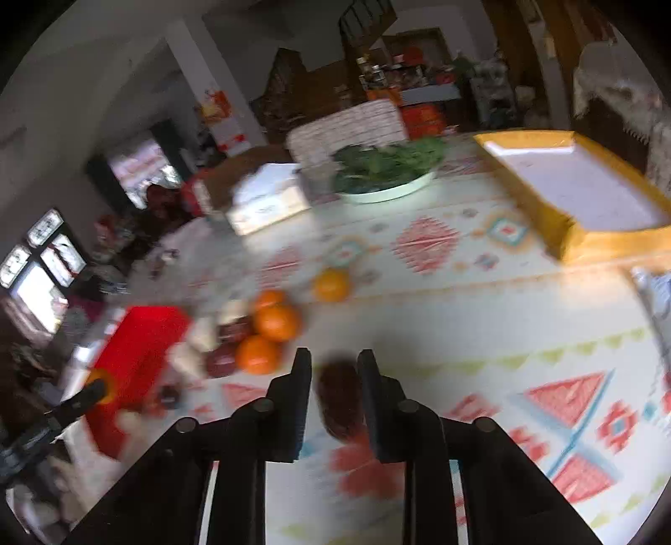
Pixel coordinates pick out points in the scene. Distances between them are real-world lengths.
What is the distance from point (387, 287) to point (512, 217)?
16.9 centimetres

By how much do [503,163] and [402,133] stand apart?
64.2cm

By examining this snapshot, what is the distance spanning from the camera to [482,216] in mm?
249

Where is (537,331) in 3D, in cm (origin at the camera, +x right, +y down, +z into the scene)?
(14.6, 3.0, 13.7)

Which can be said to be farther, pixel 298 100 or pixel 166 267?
pixel 298 100

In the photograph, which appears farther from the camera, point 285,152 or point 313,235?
point 285,152

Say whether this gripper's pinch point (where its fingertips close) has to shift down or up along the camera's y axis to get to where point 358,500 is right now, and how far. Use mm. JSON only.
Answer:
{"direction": "down", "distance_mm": 86}

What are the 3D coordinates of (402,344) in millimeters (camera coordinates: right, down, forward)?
(53, 41, 182)

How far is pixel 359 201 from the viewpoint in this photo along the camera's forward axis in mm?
370

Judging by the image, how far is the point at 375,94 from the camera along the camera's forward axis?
1.92m

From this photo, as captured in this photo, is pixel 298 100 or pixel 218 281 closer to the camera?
pixel 218 281

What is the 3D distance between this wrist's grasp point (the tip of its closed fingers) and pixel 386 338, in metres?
0.07

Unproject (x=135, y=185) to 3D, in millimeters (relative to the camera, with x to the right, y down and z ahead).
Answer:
(-4479, -2370, 4268)

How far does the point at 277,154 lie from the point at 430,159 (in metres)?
0.74

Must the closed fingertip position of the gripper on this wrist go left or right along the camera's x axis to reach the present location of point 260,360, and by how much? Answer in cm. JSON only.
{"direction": "left", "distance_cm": 5.8}

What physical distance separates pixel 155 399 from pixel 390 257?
0.32 meters

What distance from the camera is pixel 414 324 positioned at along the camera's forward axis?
0.625ft

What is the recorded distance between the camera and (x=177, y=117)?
15.184 ft

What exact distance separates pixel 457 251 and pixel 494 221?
0.230 ft

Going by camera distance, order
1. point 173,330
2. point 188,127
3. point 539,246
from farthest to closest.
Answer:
point 188,127
point 173,330
point 539,246

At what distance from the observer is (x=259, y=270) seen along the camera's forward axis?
13.88 inches

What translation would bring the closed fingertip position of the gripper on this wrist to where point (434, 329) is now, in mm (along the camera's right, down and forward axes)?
(76, -7, 51)

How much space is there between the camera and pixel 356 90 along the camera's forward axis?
2254mm

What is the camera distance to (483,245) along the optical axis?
21.8 cm

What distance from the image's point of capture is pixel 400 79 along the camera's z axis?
79.25 inches

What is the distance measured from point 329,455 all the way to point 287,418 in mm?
95

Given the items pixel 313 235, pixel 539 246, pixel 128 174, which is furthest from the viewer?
pixel 128 174
